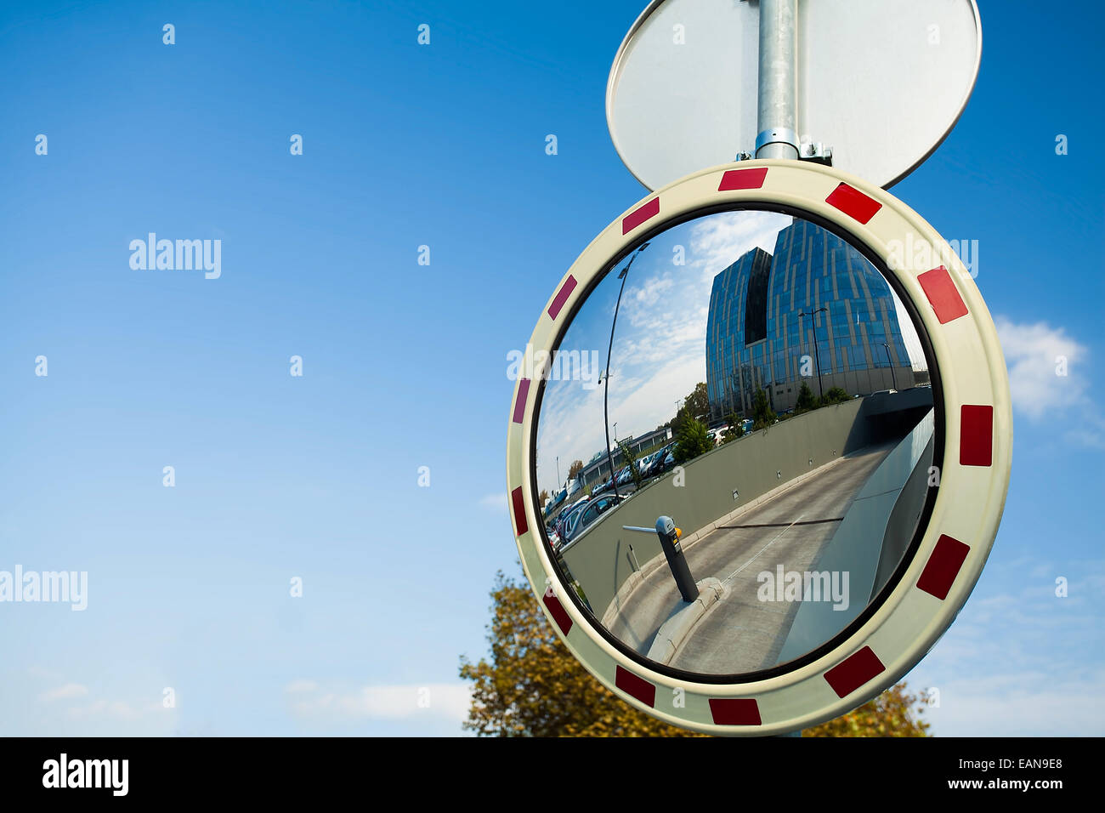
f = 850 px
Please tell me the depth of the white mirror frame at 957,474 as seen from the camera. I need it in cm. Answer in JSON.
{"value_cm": 107.4}
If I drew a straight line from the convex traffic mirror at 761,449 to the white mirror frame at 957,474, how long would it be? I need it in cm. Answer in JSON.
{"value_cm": 28.0}
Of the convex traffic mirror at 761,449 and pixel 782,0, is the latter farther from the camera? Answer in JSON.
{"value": true}
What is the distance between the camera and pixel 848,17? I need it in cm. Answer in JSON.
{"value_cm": 168.9}
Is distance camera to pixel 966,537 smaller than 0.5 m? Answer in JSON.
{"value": false}
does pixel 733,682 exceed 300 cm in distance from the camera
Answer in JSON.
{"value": false}
